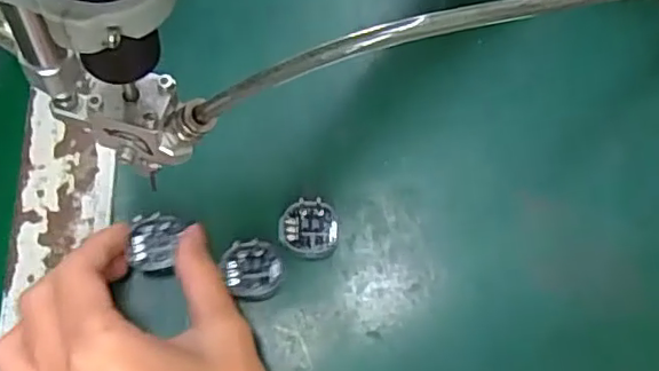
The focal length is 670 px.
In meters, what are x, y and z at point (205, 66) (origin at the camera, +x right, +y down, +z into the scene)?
(-0.067, -0.064, 0.361)

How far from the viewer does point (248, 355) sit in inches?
10.68

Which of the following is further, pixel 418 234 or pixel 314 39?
pixel 314 39

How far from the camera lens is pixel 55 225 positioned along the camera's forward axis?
33.1 cm

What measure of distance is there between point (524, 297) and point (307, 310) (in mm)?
104

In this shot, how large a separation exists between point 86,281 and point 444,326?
0.16m

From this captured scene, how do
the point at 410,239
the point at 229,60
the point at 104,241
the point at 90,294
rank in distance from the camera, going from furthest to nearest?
1. the point at 229,60
2. the point at 410,239
3. the point at 104,241
4. the point at 90,294

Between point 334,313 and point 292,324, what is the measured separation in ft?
0.07

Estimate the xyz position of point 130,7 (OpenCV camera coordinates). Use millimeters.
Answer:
(-47, -42, 157)

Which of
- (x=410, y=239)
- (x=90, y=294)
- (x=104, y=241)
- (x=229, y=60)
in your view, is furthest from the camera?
(x=229, y=60)

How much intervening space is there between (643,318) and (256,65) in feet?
0.77

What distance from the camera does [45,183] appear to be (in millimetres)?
338

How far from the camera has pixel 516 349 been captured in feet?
1.02

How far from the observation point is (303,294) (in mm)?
316

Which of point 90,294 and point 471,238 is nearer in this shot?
point 90,294

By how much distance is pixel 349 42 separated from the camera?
190 mm

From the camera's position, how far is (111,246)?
0.30 metres

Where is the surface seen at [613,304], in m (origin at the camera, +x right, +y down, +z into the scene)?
(0.134, 0.056, 0.316)

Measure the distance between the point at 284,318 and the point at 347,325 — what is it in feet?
0.10

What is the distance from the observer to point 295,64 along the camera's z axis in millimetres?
195

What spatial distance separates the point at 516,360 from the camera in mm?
311

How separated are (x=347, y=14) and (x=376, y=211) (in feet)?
0.38

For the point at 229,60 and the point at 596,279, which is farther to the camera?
the point at 229,60
